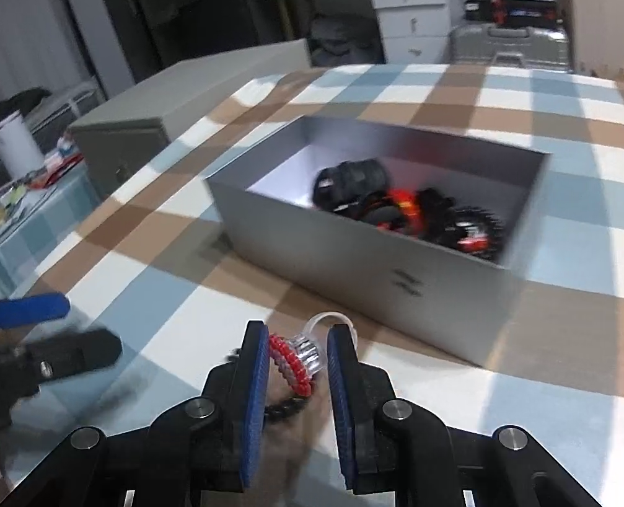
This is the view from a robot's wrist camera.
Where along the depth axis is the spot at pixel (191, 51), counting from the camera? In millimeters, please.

2091 millimeters, roughly.

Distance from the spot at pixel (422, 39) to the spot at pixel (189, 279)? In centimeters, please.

I get 165.5 centimeters.

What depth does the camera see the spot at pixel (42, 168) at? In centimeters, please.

It's roughly 94.4 centimeters from the lens.

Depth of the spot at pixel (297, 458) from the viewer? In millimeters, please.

Approximately 150 millimeters.

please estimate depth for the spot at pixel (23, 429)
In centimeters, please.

Estimated at 17.8 centimeters.

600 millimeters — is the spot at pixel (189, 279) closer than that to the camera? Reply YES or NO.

YES

